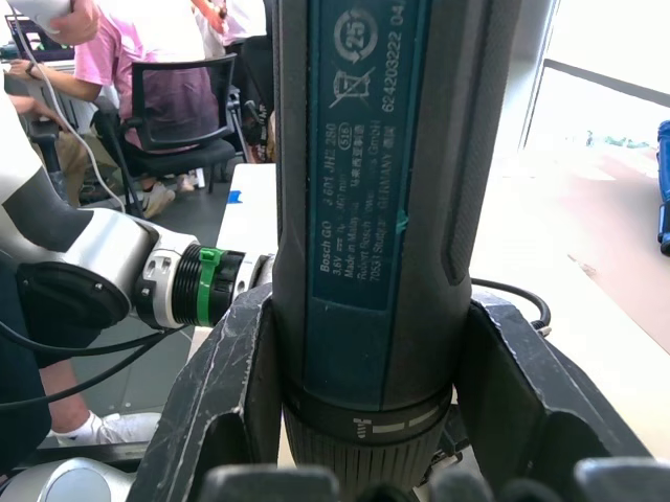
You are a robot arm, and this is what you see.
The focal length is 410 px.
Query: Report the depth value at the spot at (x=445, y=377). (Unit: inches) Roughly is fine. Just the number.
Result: 3
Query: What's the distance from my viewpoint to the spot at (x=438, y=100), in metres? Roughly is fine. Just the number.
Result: 0.06
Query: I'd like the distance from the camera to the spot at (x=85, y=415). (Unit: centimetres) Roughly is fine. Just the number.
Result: 93
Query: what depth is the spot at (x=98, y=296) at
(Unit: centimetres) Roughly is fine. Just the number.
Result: 27
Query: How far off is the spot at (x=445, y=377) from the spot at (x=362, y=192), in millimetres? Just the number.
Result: 41
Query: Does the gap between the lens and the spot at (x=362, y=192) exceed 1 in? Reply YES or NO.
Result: YES
